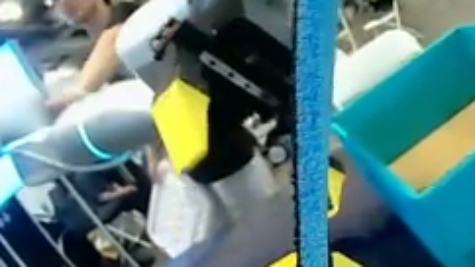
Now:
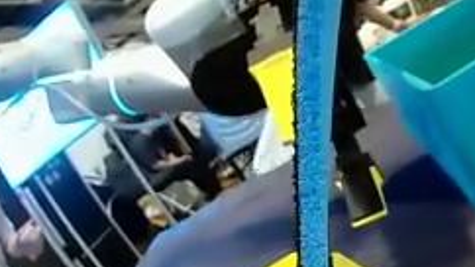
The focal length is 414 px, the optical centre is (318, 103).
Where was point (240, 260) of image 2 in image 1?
out of view
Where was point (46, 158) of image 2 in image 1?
out of view
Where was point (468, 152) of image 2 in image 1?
[448, 239]
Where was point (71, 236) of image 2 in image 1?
out of view
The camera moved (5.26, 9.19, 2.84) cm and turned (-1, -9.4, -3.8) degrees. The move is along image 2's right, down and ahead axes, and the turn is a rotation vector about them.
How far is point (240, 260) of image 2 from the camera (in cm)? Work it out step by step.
Same point in image 1: out of view, so can't triangulate
Depth by eye ~ 56.5 cm
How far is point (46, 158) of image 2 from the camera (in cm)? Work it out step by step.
Same point in image 1: out of view, so can't triangulate
Depth by eye ~ 202.1 cm
